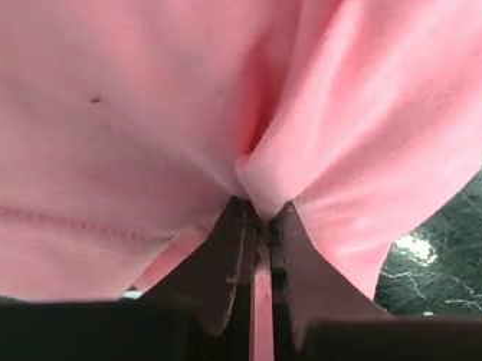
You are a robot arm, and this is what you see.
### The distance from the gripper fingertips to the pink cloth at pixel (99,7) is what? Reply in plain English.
From the end effector fingertips to the pink cloth at pixel (99,7) it is 6.9 centimetres.

